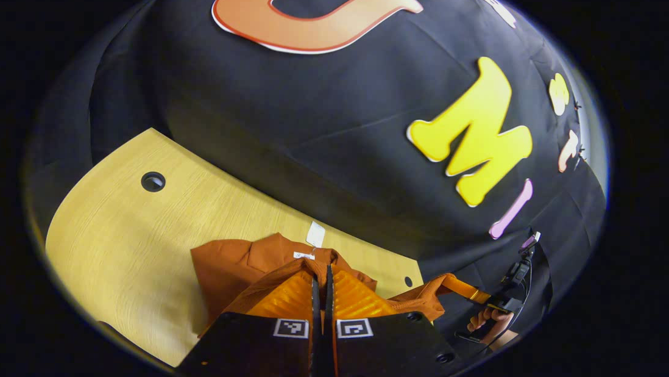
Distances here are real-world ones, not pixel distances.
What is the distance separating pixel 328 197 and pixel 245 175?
0.215 meters

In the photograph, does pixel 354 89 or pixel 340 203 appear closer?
pixel 354 89

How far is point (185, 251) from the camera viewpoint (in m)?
0.249

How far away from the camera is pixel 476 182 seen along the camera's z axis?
416 mm

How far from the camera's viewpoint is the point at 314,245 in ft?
1.542

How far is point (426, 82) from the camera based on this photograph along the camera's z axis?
0.288 m

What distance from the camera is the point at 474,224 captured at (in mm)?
488

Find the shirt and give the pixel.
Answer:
[230,261]

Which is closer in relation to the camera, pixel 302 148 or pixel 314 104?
pixel 314 104

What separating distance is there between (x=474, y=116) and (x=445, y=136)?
100 mm

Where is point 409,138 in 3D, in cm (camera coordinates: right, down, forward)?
(15.5, -11.6, 37.0)

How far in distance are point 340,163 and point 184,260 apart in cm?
37.2

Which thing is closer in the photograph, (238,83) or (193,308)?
(193,308)

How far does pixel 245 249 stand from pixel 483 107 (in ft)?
2.058

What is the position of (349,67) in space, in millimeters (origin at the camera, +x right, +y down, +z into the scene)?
(27, -228, 266)

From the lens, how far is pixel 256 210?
0.428 meters

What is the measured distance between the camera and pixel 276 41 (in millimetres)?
213

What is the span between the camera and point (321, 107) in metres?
0.317
